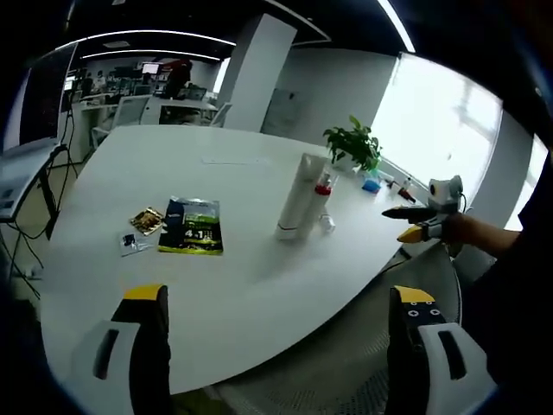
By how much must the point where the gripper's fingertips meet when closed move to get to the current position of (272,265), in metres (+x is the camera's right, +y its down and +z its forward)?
(-0.011, 0.054, 0.192)

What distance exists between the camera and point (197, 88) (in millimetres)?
2867

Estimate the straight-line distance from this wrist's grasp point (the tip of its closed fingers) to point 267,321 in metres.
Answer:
0.15

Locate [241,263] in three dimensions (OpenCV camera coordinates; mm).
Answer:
(-66, 95, 297)

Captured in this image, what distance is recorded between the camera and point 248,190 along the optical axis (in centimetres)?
51.0

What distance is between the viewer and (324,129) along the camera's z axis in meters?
2.92

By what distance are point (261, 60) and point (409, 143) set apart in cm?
257.9

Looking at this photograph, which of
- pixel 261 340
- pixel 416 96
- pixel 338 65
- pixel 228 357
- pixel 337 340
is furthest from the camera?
pixel 338 65

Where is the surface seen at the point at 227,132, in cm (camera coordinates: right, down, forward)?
(-32.2, -45.8, 102.8)

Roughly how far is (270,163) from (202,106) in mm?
2090

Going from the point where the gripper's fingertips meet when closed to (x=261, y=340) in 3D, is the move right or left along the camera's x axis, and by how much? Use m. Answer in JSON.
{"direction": "left", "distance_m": 0.022}

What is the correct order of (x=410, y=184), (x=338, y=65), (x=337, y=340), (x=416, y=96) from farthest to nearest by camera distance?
(x=338, y=65)
(x=416, y=96)
(x=410, y=184)
(x=337, y=340)

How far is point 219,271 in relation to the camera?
267 mm

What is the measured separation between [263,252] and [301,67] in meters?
4.14

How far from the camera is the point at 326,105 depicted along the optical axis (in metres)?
2.81

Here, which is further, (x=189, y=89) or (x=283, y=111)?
(x=283, y=111)

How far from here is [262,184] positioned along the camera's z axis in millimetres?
570

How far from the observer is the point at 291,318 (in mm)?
237

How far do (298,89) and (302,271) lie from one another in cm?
387.2

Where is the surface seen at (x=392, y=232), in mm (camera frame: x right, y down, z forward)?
(436, 96, 607)

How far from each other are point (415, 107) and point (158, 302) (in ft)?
9.51

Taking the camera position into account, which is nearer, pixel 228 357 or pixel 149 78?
pixel 228 357

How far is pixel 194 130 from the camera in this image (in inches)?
35.36

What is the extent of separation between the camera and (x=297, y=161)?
0.94m

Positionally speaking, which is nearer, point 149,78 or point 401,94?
point 401,94

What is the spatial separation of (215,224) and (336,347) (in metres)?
0.31

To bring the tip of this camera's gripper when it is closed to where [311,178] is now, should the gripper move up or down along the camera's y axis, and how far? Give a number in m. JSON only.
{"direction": "up", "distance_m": 0.101}
